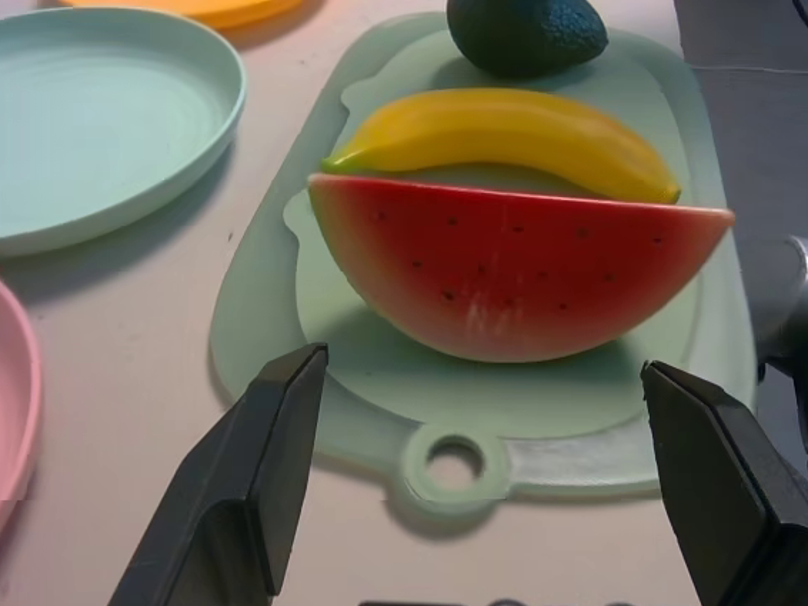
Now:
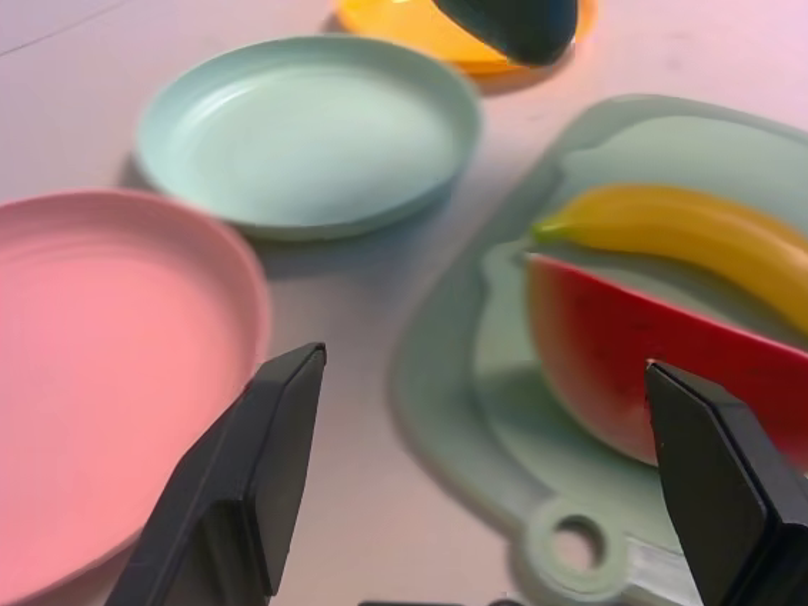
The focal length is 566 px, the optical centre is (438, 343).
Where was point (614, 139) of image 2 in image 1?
[390, 64]
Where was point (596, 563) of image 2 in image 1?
[475, 476]
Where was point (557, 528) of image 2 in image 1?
[429, 456]
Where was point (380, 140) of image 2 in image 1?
[136, 118]
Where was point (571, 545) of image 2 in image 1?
[447, 466]
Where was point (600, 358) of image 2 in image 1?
[414, 264]
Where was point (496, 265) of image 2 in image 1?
[296, 215]
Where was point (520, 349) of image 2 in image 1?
[346, 292]
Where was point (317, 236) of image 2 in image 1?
[82, 235]
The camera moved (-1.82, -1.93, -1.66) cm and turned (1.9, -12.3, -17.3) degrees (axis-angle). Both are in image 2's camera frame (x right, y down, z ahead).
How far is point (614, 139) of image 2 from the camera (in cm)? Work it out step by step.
Same point in image 1: (390, 64)
Lens distortion: small
Without the rotation = (390, 64) rotated by (-1.9, 12.3, 17.3) degrees = (593, 98)
Parallax in y = 98 − 139 = -41 px
Pixels from centre = 98 − 343 = -245 px
Depth = (focal length × move down − pixels from centre × move ahead) / parallax = (566 × (-1.93) − (-245) × (-1.66)) / (-41) = (-1092.38 − 406.7) / (-41) = -1499.08 / (-41) = 36.6 cm
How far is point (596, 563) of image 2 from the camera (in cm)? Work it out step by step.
Same point in image 1: (475, 476)
Lens distortion: small
Without the rotation = (475, 476) rotated by (-1.9, 12.3, 17.3) degrees = (553, 524)
Parallax in x = 553 − 596 = -43 px
Pixels from centre = 553 − 438 = 115 px
Depth = (focal length × move right − pixels from centre × move ahead) / parallax = (566 × (-1.82) − 115 × (-1.66)) / (-43) = (-1030.12 − (-190.9)) / (-43) = -839.22 / (-43) = 19.5 cm
